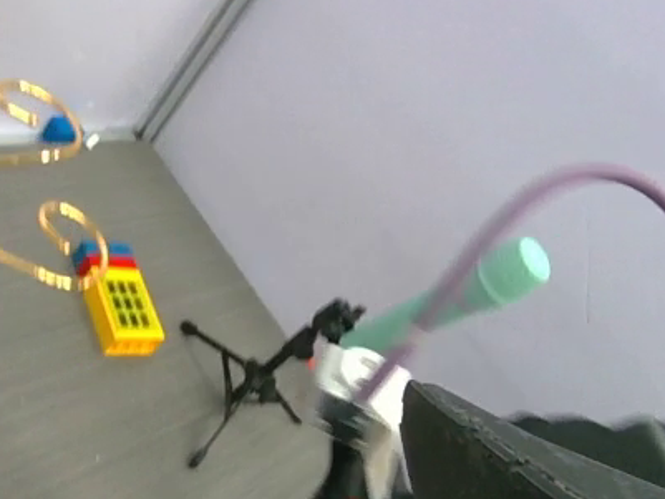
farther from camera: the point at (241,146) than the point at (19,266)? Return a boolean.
True
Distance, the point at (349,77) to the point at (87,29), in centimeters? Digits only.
32.9
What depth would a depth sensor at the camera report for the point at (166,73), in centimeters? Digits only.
103.8
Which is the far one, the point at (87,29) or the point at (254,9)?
point at (254,9)
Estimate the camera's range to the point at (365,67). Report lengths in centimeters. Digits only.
92.5
